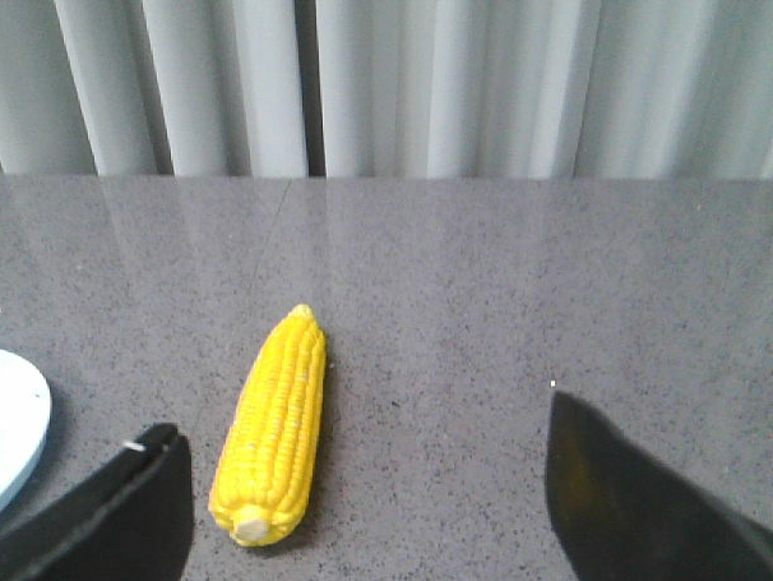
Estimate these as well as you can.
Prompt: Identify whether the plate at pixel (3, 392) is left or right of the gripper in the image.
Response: Left

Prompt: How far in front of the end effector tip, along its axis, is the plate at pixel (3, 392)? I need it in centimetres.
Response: 26.3 cm

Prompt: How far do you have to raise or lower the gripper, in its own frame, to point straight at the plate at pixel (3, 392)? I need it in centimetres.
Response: 13.5 cm down

